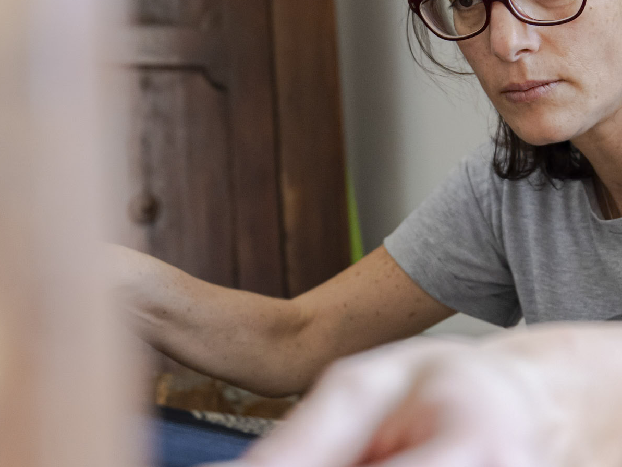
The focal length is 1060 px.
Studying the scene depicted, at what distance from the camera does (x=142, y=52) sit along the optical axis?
2.14 m

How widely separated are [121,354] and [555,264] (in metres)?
1.01

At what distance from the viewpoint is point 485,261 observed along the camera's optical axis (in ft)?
4.13

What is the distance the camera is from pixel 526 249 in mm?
1202

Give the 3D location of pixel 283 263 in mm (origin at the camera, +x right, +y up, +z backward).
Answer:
(-54, -61, -2177)

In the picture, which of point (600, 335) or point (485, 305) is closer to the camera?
point (600, 335)

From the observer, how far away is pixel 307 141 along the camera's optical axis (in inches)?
86.9

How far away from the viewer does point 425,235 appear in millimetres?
1276

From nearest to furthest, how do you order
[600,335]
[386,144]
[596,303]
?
[600,335], [596,303], [386,144]

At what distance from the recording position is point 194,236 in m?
2.15

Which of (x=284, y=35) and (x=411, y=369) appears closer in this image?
(x=411, y=369)

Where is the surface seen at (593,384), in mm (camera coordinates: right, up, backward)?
(105, -56, -388)

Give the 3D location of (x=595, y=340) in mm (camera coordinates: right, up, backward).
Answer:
(111, -42, -408)

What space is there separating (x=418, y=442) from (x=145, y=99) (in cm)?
190

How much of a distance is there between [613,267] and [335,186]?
1.16 meters

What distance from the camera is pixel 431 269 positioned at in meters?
1.27

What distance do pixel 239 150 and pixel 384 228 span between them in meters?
0.39

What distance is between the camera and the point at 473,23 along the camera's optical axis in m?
1.09

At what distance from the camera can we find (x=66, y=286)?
207 mm

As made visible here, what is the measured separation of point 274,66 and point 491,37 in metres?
1.19

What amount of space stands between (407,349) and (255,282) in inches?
71.3

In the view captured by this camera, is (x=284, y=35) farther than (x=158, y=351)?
Yes

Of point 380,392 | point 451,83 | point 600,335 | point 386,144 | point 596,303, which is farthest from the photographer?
point 386,144
